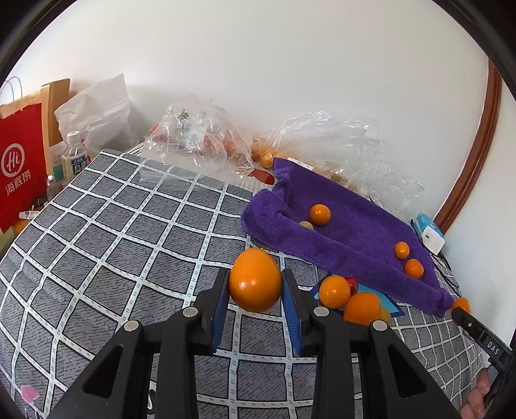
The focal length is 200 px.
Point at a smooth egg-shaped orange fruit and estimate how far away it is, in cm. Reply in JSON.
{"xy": [255, 278], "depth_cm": 10.1}
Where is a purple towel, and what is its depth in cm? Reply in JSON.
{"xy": [357, 255], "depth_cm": 20.5}
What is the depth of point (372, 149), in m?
0.419
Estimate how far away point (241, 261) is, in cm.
11.2
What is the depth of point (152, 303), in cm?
12.9
